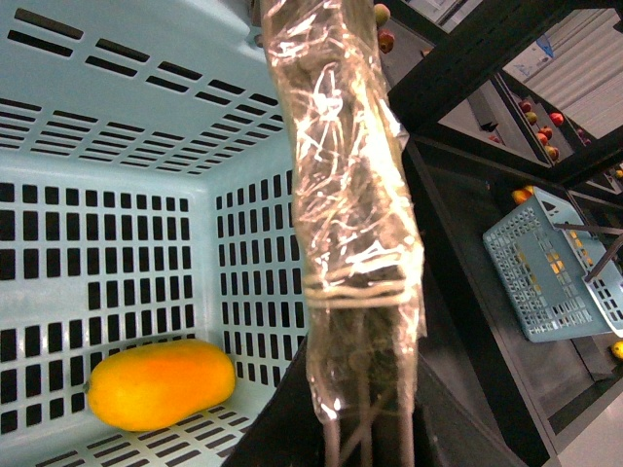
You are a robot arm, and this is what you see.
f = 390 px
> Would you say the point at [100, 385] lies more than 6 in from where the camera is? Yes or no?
Yes
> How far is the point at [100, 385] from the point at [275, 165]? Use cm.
Roughly 19.9 cm
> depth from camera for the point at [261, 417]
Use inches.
Roughly 2.5 in
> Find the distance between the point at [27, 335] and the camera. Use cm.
Roughly 26.7 cm
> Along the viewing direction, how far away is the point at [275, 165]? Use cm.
Roughly 30.3 cm
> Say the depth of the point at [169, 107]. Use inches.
Roughly 9.0 in
